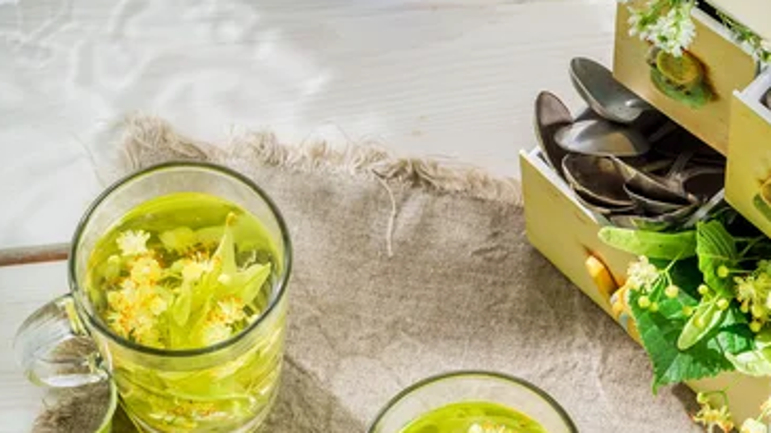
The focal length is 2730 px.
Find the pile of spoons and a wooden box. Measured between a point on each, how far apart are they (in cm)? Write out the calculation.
Pile of spoons: pixel (628, 155), depth ≈ 103.1 cm
Wooden box: pixel (584, 243), depth ≈ 104.6 cm
Offset across the image ≈ 3.7 cm
Depth offset = 104.6 - 103.1 = 1.5 cm
Total distance = √(offset across the image² + depth offset²) = √(3.7² + 1.5²) = 4.0 cm
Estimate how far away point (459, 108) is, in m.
1.12
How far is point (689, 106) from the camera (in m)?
0.99
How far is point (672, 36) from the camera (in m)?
0.96
